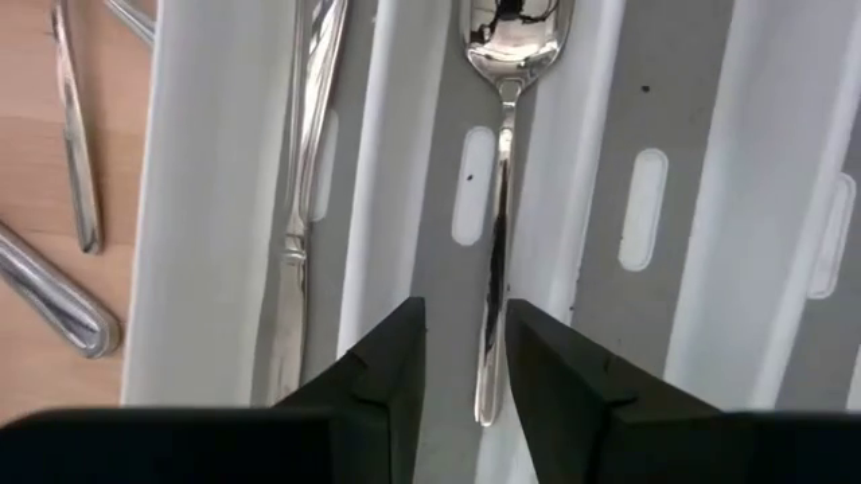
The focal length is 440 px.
Query: The spoon at pixel x=501, y=162 — left of the gripper or not? Write 1 for yes and 0 for no.
Result: 0
Query: Does pointing the jaws straight at the spoon at pixel x=501, y=162 require an upward or a downward shift in the gripper camera image?
Result: Direction: up.
Query: With 1.3 inches more along my pointing direction, would I still be short of the spoon at pixel x=501, y=162? Write 1 for yes and 0 for no.
Result: 1
